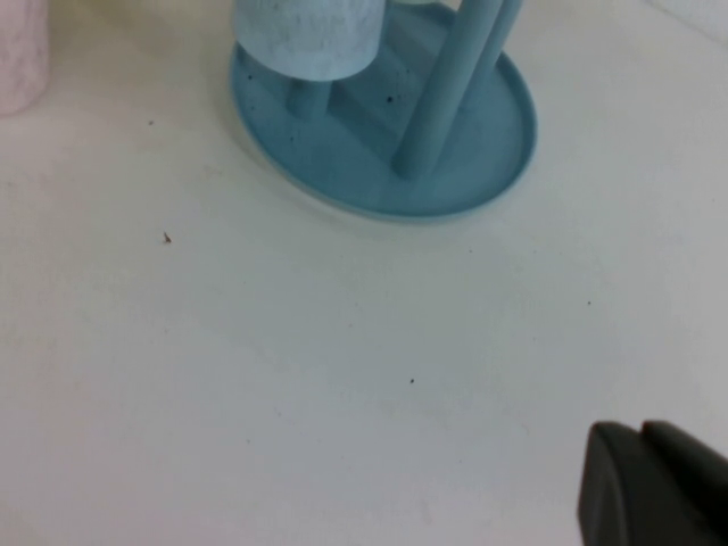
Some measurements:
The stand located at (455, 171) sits sixteen inches from the camera.
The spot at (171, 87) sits sixteen inches from the camera.
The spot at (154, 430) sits twelve inches from the camera.
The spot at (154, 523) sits eleven inches from the camera.
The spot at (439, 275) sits fifteen inches from the camera.
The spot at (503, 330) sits fourteen inches from the camera.
